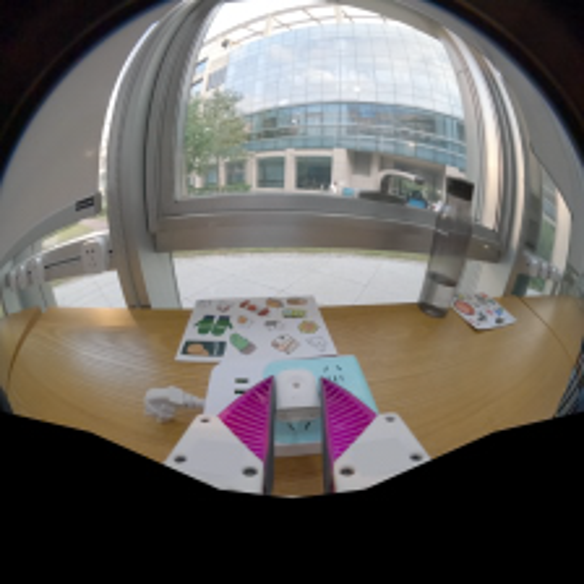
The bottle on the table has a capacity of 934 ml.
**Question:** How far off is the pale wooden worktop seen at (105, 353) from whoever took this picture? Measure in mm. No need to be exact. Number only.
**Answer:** 279

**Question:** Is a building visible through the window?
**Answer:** Yes, a building is visible through the window.

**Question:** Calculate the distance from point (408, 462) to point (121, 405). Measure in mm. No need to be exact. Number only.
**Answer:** 319

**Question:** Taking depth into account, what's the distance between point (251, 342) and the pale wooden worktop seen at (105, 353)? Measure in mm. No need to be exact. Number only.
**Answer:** 268

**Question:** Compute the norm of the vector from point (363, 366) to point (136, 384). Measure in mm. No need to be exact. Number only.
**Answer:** 326

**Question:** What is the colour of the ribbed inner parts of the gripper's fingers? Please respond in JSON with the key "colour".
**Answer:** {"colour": "magenta"}

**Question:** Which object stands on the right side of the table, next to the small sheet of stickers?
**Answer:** A grey translucent bottle

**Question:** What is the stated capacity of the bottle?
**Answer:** 934 ml

